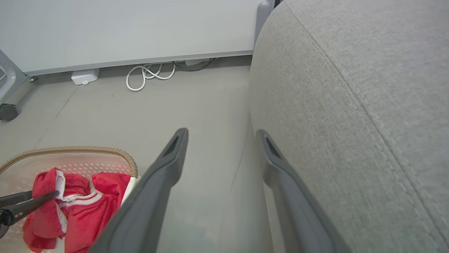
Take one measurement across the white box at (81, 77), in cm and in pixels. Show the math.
Real span ≈ 9.9 cm
Opposite edges: (71, 78), (97, 76)
Apparent span = sqrt((97 - 71)^2 + (78 - 76)^2) = 26 px
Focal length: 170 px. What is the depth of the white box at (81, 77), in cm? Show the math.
Distance = focal length * real span / apparent span = 170 * 9.9 / 26 = 64.7 cm
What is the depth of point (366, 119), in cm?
11.7
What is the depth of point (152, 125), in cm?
54.4
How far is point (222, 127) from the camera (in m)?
0.53
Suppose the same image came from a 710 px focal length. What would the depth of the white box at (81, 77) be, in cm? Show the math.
Distance = focal length * real span / apparent span = 710 * 9.9 / 26 = 270.3 cm
